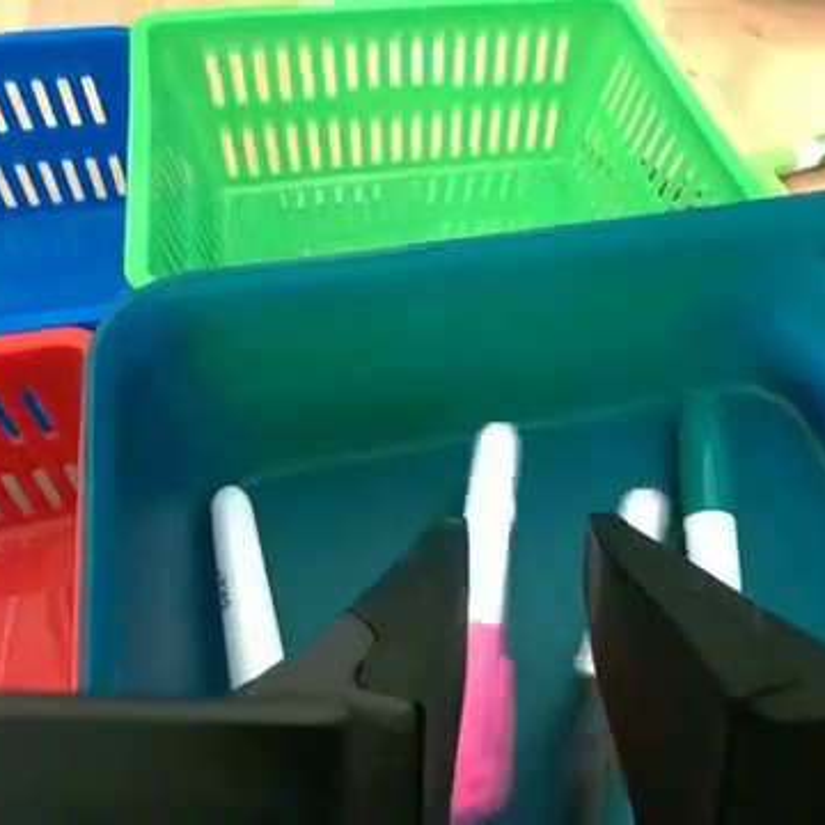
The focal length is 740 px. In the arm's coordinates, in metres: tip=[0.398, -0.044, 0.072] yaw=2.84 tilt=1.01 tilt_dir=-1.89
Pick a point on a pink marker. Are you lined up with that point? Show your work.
Pink marker: pixel (486, 551)
Spot straight below the gripper: (488, 679)
Offset right in the picture ≈ 0.001 m
Offset up in the picture ≈ 0.028 m
Picture right, in the arm's axes = (cos(yaw), sin(yaw)) = (cos(2.84), sin(2.84)) = (-0.955, 0.297)
Picture up, in the arm's axes = (-sin(yaw), cos(yaw)) = (-0.297, -0.955)
Move = offset right × picture right + offset up × picture up = 0.001 × (-0.955, 0.297) + 0.028 × (-0.297, -0.955) = (-0.009, -0.026) m
Target = tip + move = (0.398, -0.044) + (-0.009, -0.026) = (0.389, -0.070) m
Distance to move = √((-0.009)² + (-0.026)²) = 0.028 m
Lined up (within 0.02 m)? 0.028 ≥ 0.02, so no
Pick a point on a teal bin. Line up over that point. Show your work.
Teal bin: pixel (397, 262)
Spot straight below the gripper: (488, 679)
Offset right in the picture ≈ -0.021 m
Offset up in the picture ≈ 0.069 m
Picture right, in the arm's axes = (cos(yaw), sin(yaw)) = (cos(2.84), sin(2.84)) = (-0.955, 0.297)
Picture up, in the arm's axes = (-sin(yaw), cos(yaw)) = (-0.297, -0.955)
Move = offset right × picture right + offset up × picture up = -0.021 × (-0.955, 0.297) + 0.069 × (-0.297, -0.955) = (0.000, -0.072) m
Target = tip + move = (0.398, -0.044) + (0.000, -0.072) = (0.398, -0.116) m
Distance to move = √(0.000² + (-0.072)²) = 0.072 m
Lined up before the move (within 0.02 m)? 0.072 ≥ 0.02, so no
